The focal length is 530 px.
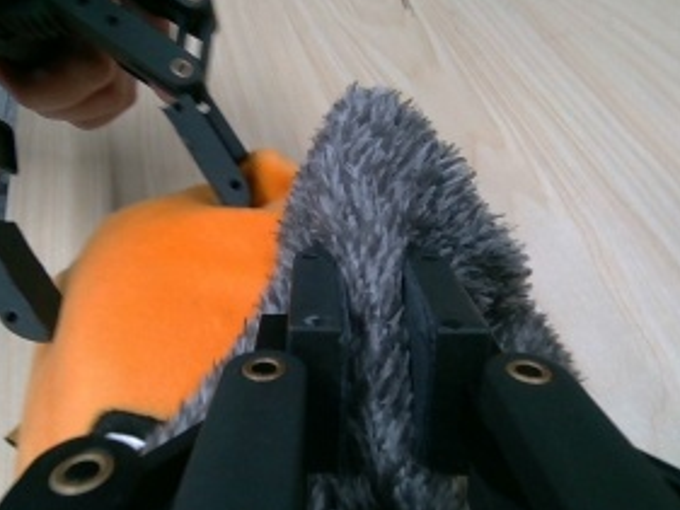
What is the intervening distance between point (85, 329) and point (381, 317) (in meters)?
0.080

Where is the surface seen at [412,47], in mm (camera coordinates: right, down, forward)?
(43, -126, 318)

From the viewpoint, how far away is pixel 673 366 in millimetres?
195

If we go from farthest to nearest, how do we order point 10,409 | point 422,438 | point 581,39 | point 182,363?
point 581,39 → point 10,409 → point 182,363 → point 422,438

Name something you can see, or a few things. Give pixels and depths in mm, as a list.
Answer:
- grey furry hood (405, 211): 91 mm

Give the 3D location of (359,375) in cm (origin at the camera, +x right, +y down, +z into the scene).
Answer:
(0.3, 1.8, 7.9)

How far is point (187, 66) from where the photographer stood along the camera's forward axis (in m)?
0.143

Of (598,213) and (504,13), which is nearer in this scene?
(598,213)

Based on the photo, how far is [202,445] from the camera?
5.4cm

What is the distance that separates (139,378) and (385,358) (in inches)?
2.57

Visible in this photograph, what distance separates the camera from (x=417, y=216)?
0.092m

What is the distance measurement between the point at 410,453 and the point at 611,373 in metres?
0.150

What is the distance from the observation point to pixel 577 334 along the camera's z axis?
205 mm

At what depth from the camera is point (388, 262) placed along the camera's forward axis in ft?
0.281

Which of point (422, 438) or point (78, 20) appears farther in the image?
point (78, 20)

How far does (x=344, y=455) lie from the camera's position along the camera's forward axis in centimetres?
7.6

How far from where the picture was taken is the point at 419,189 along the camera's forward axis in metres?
0.093

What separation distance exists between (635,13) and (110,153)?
12.46 inches
